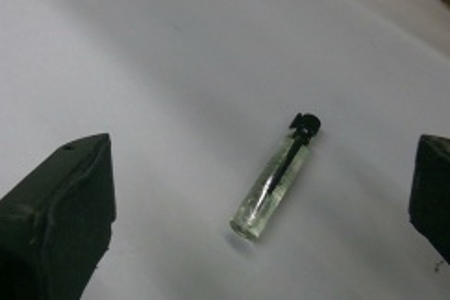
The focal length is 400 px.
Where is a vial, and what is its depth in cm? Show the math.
Location: (282, 167)
Edge pixels: (265, 168), (290, 184)
Apparent span = sqrt((290 - 265)^2 + (184 - 168)^2) = 30 px
True span ≈ 1.0 cm
Depth = focal length * true span / apparent span = 400 * 1.0 / 30 = 13.3 cm
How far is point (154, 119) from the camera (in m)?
0.157
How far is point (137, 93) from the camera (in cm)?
16.4
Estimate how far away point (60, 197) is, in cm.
6.7
